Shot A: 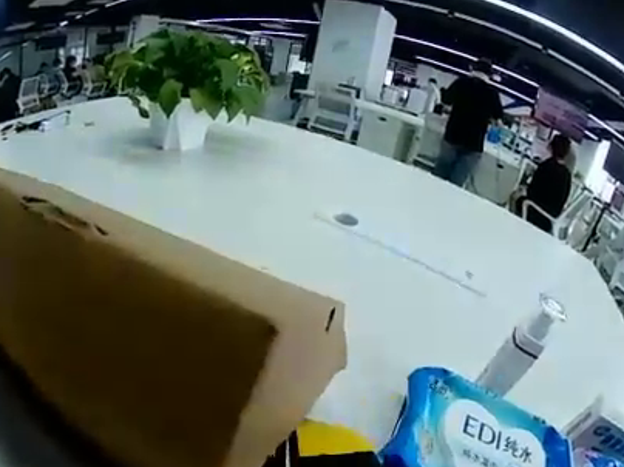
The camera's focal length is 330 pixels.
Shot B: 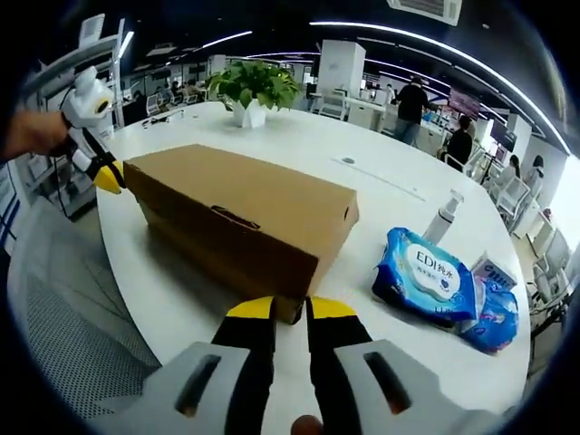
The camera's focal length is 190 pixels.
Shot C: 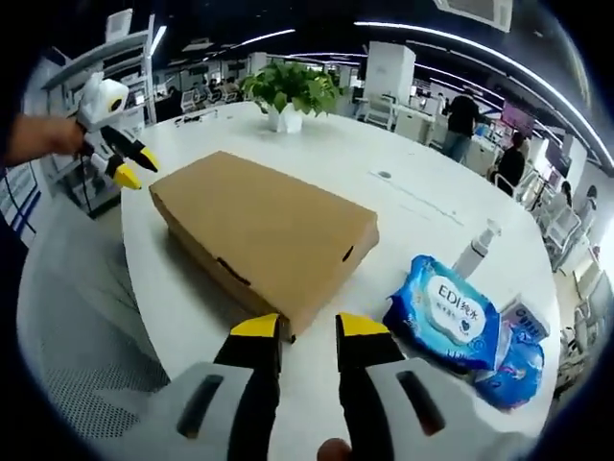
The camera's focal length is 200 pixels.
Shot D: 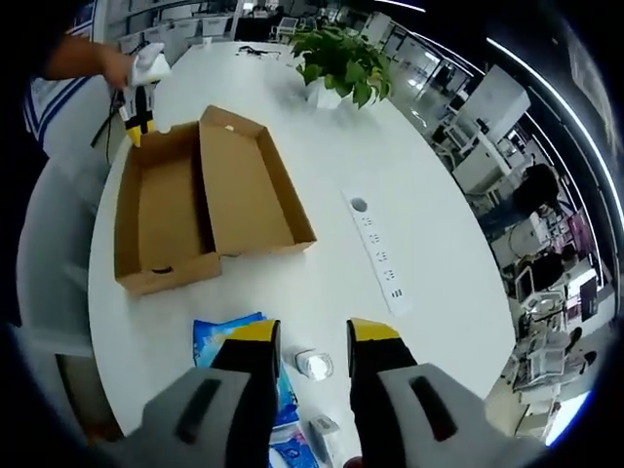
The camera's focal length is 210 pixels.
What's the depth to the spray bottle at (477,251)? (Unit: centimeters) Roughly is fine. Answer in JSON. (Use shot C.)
{"estimate_cm": 20}
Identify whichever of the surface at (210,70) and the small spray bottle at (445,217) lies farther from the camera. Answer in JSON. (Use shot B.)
{"estimate": "surface at (210,70)"}
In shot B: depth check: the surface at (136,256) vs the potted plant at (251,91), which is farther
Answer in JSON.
{"estimate": "potted plant at (251,91)"}
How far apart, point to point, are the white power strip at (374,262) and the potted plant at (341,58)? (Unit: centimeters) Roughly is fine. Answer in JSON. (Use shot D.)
{"estimate_cm": 57}
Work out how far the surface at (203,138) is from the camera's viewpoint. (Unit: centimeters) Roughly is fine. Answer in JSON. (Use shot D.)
{"estimate_cm": 31}
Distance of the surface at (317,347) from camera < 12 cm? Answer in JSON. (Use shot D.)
{"estimate": false}
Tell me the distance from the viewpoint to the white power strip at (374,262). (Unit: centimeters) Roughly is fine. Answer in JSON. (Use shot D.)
{"estimate_cm": 40}
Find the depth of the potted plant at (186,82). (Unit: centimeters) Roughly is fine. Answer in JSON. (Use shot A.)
{"estimate_cm": 59}
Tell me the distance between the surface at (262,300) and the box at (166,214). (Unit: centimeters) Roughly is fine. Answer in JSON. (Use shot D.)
{"estimate_cm": 23}
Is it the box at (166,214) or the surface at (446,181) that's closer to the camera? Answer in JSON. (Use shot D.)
{"estimate": "box at (166,214)"}
